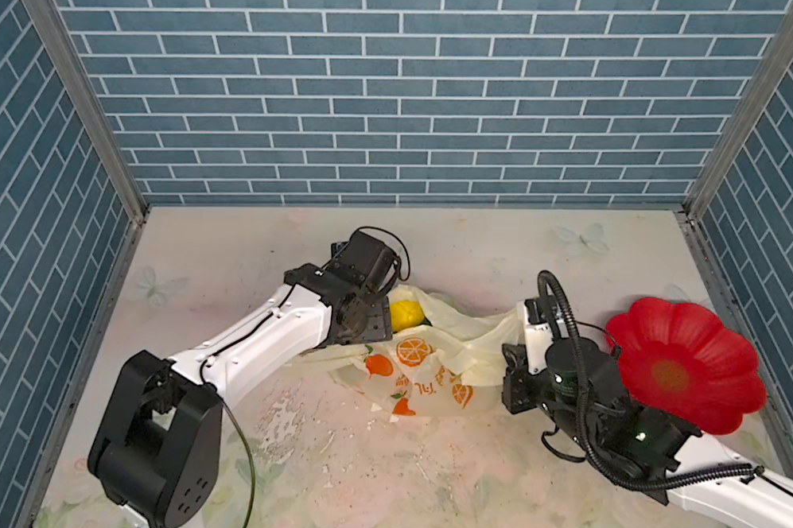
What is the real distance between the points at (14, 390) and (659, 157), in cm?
120.9
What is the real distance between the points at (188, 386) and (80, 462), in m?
0.53
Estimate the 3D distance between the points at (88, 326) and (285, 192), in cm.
46.0
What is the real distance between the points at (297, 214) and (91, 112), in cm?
42.0
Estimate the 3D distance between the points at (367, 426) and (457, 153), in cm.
56.0
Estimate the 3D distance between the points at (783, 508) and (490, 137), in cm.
79.5
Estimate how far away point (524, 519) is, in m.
0.85
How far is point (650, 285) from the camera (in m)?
1.11
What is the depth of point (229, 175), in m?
1.21
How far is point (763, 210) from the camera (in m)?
1.06
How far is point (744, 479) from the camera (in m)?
0.52
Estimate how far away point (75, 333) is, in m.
1.04
